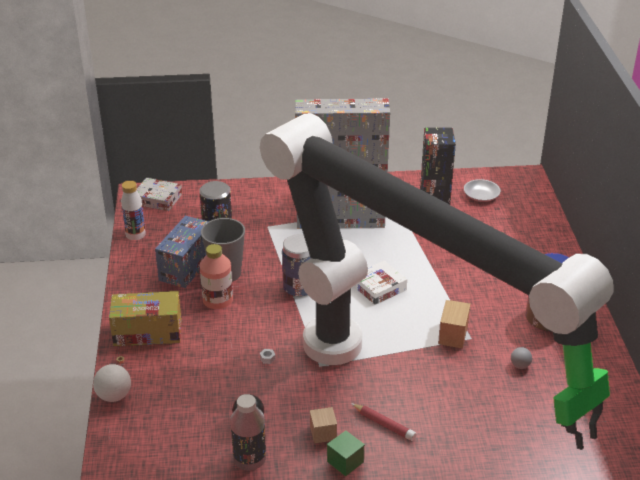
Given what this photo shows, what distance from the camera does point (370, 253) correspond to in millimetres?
2236

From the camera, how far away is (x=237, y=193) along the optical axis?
95.29 inches

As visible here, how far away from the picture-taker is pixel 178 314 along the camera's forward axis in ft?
6.563

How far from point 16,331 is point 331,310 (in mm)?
1744

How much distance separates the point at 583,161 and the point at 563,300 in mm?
770

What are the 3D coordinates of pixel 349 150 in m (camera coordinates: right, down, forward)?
(0.062, -0.187, 2.186)

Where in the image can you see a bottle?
(248, 434)

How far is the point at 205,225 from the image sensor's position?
2.131m

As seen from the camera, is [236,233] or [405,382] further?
[236,233]

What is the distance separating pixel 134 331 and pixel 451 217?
69.5cm

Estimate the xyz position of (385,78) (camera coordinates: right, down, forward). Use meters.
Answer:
(0.294, -0.724, 4.685)

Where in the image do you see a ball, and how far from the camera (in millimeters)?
[521,358], 1930 millimeters

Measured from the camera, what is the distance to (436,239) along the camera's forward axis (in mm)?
1640

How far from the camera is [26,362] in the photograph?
10.563ft

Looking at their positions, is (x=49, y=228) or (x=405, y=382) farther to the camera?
(x=49, y=228)

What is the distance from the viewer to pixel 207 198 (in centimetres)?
219.8

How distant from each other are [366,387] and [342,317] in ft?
0.444

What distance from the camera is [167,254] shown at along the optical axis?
6.916ft

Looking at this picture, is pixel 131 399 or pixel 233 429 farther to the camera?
pixel 131 399
